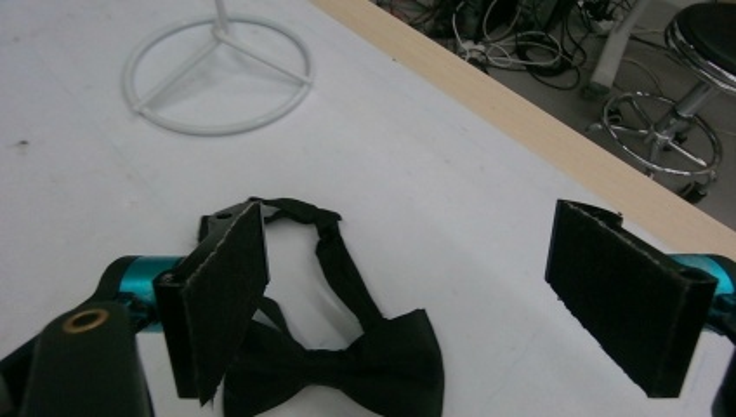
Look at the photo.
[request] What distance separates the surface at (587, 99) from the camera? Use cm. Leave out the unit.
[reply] 130
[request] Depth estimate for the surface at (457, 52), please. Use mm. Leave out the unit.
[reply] 1342
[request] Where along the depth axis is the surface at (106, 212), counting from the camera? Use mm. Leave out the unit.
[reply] 215
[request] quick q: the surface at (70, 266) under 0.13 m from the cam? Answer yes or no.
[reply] No
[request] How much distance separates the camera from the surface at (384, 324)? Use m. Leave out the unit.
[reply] 0.17
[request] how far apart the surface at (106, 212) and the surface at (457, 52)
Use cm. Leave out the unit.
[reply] 134
